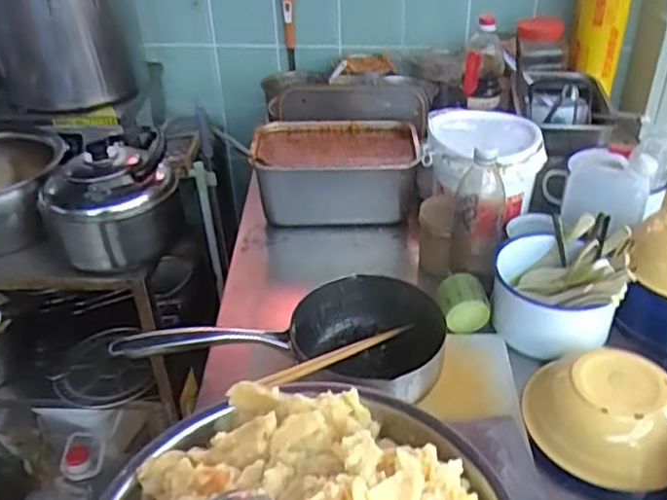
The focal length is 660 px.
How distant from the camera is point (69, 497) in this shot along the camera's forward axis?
1.267 metres

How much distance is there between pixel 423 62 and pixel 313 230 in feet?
1.479

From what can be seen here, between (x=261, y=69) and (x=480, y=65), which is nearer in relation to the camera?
(x=480, y=65)

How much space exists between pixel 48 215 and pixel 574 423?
868 mm

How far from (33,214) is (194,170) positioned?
11.63 inches

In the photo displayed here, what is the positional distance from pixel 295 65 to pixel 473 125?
47.9 cm

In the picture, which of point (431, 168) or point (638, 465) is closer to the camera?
point (638, 465)

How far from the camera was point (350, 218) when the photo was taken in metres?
1.079

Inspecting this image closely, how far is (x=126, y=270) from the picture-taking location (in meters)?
1.119

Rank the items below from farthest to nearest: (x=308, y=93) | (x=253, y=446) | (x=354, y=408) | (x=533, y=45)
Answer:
(x=533, y=45)
(x=308, y=93)
(x=354, y=408)
(x=253, y=446)

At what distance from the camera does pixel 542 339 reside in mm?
821

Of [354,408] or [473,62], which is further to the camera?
[473,62]

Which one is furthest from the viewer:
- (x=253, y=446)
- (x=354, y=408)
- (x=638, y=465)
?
(x=638, y=465)

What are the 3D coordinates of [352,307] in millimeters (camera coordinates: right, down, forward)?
(25, 73, 835)

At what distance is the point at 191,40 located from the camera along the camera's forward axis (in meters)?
1.185

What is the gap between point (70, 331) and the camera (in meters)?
1.385

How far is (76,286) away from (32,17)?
0.494 metres

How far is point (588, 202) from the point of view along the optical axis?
0.945 m

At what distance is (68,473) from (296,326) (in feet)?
2.432

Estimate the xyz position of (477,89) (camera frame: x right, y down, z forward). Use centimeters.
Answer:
(26.1, -29.0, 117.9)

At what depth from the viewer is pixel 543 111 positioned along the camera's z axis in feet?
3.932

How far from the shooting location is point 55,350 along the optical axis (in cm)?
137.3

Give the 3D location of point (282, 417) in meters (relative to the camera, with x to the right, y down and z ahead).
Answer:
(-0.042, 0.140, 0.554)
